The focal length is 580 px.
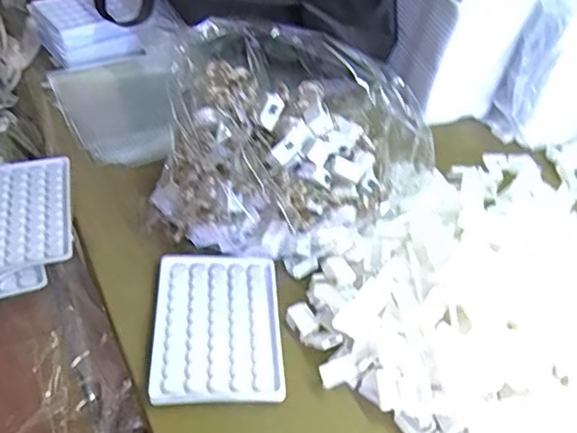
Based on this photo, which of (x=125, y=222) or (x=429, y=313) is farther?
(x=125, y=222)

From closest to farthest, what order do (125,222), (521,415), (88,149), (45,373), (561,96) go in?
(521,415)
(45,373)
(125,222)
(88,149)
(561,96)

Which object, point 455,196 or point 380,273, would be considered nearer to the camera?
point 380,273

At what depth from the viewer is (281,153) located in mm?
452

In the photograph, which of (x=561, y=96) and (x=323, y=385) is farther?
(x=561, y=96)

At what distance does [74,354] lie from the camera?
468 millimetres

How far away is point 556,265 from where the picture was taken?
0.50m

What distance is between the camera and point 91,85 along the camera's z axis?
645mm

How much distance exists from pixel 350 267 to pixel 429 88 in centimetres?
27.7

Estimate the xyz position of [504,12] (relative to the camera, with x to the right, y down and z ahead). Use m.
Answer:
(0.226, -0.213, 0.598)

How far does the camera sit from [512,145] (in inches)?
26.28

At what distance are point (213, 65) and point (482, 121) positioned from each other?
1.218ft

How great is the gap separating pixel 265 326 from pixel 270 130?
161 mm

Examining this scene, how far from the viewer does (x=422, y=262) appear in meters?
0.46

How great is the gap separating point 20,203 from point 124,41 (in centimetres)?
25.9

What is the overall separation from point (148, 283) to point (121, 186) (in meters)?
0.12

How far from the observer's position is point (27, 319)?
1.583ft

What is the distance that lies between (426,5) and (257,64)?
243 mm

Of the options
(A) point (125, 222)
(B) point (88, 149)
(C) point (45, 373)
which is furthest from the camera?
(B) point (88, 149)

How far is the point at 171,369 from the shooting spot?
1.348 ft

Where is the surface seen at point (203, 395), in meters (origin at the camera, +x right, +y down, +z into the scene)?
(-0.059, 0.124, 0.402)

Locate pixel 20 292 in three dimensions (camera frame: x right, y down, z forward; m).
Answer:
(-0.223, 0.063, 0.480)

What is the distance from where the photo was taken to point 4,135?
620 millimetres
